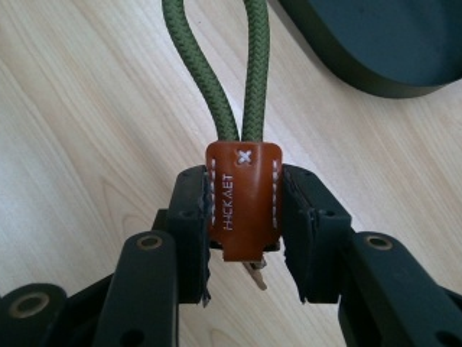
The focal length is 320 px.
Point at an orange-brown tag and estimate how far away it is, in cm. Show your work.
Pixel: (244, 162)
Edge pixels: (243, 142), (243, 260)
Size in the image = 260 - 142 = 118 px
Real size ~ 3.6 cm
Distance = focal length * real size / size in the image = 320 * 3.6 / 118 = 9.8 cm
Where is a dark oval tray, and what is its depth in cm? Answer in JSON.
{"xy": [399, 46], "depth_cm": 24.1}
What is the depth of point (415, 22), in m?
0.244
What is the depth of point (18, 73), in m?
0.224
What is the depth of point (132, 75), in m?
0.229
